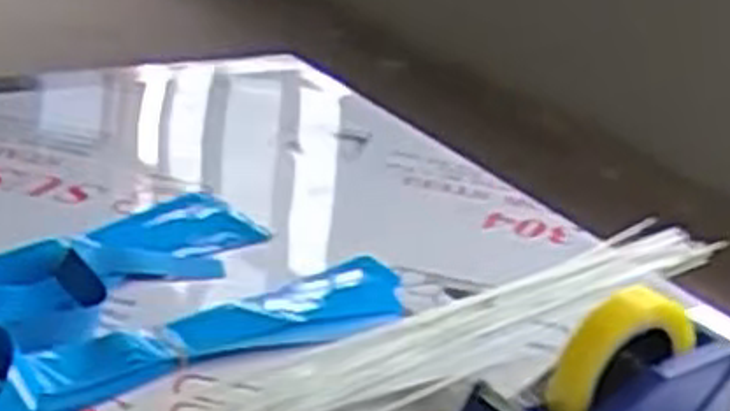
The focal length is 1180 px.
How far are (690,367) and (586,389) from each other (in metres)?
0.08

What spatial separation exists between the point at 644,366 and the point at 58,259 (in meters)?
0.46

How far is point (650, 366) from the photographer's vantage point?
0.71 meters

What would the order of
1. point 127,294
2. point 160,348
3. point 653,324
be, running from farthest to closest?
1. point 127,294
2. point 160,348
3. point 653,324

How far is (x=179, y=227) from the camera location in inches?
41.32

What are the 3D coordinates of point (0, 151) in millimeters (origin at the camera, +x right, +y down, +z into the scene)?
(-357, -52, 1181)

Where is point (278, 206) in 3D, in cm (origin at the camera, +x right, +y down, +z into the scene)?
(-9.2, 0.2, 126.3)

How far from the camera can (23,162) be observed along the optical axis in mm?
1160

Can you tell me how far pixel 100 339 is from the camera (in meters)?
0.85

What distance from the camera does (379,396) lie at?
840 millimetres

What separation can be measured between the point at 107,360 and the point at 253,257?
22.3cm

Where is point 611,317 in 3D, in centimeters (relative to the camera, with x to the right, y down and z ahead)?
(14.5, 6.6, 68.6)

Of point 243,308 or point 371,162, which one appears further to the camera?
point 371,162

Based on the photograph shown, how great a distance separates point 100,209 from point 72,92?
1.274 ft

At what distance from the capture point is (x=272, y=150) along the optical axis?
1249 mm

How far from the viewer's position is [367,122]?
143.6 centimetres

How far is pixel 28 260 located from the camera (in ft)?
3.02

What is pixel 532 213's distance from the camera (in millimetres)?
1180

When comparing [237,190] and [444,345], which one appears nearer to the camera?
[444,345]

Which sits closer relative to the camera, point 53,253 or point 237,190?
point 53,253

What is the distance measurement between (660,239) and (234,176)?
448mm

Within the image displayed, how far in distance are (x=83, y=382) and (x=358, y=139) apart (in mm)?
620

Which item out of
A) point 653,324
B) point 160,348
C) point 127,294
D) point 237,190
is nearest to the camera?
point 653,324
